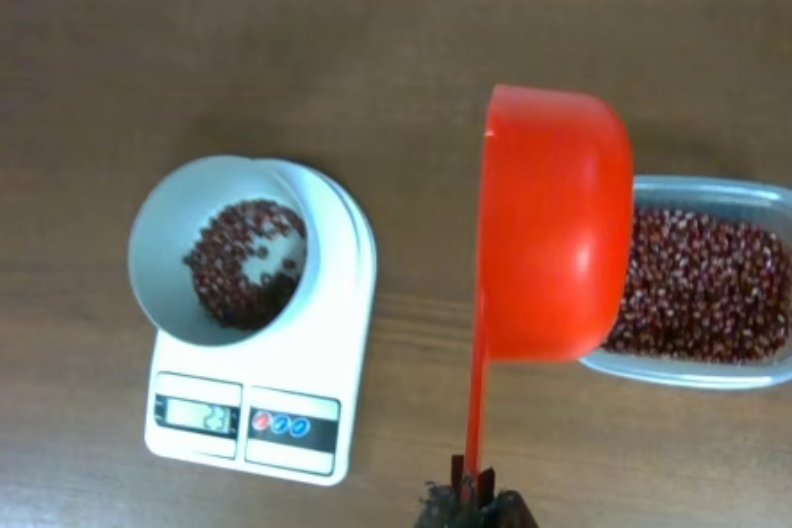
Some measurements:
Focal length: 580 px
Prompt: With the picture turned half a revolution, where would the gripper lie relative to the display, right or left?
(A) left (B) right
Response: A

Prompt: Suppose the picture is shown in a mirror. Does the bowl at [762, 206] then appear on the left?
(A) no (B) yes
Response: B

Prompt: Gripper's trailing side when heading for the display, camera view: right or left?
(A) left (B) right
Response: B

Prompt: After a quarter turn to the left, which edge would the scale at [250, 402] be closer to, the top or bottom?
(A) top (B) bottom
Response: B

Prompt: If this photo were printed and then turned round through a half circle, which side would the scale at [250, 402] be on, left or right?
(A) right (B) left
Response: A

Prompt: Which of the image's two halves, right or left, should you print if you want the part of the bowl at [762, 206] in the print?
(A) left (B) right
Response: B

